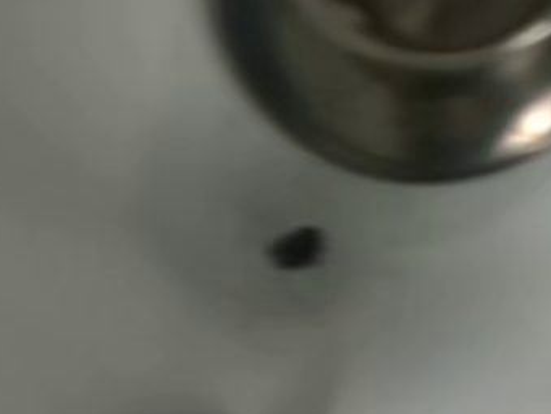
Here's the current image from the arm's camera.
[INFO] the spot at pixel [420, 253] → the spot at pixel [462, 196] length (cm): 1.5
[INFO] the spot at pixel [548, 372] → the spot at pixel [243, 123] length (cm): 8.4
[INFO] the spot at pixel [514, 321] → the spot at pixel [288, 401] length (cm): 5.1
[INFO] the spot at pixel [288, 401] z-depth (cm): 21.1
[INFO] distance camera to the spot at pixel [462, 196] (cm): 20.5
